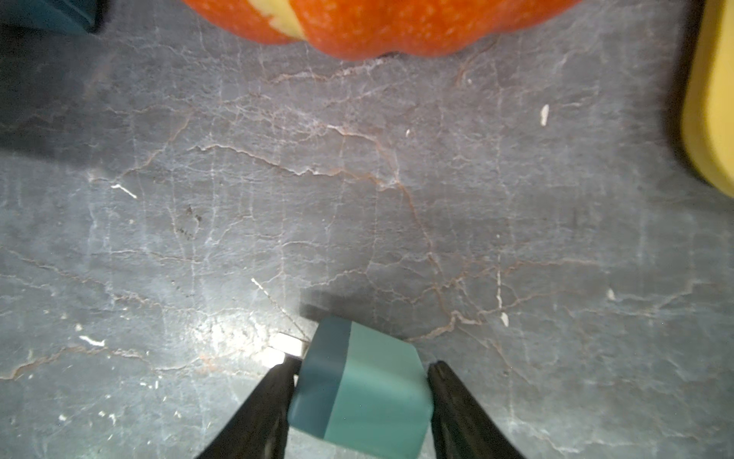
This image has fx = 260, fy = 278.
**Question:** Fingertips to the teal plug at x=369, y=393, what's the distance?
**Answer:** about 11 millimetres

